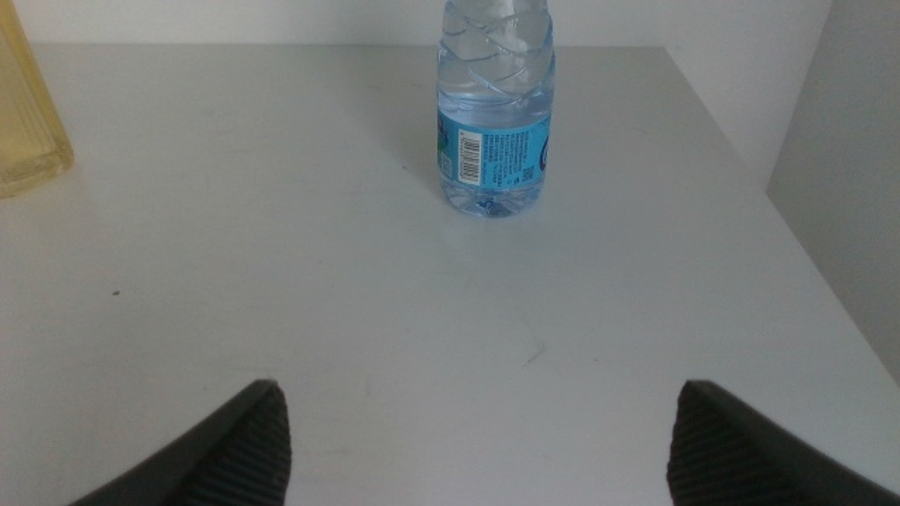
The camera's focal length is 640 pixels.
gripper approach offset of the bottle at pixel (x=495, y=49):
233 millimeters
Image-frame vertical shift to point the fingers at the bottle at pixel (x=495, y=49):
Up
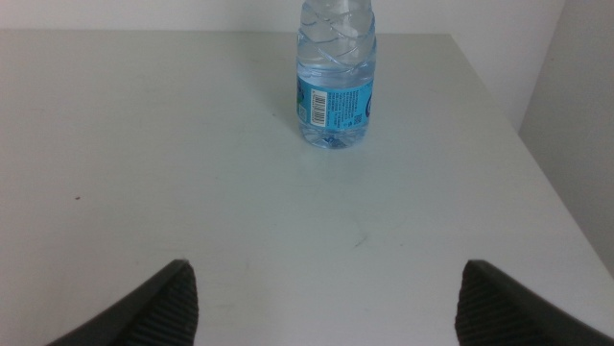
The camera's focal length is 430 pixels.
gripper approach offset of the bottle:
235 millimeters
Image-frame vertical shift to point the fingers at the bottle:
Up
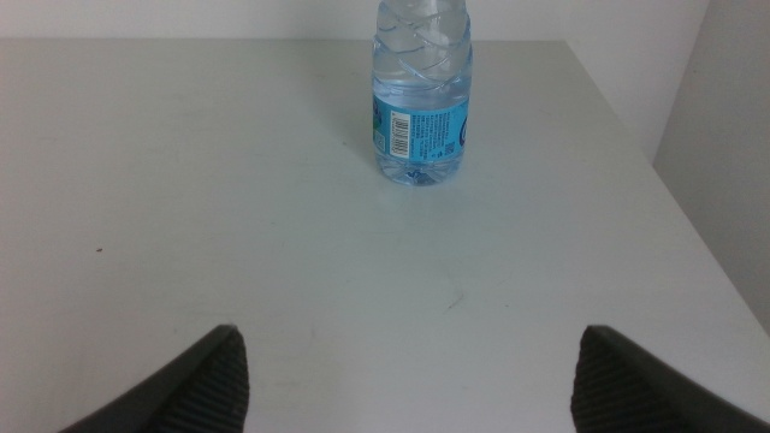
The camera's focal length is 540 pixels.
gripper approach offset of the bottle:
235 millimeters
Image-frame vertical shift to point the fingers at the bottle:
Up
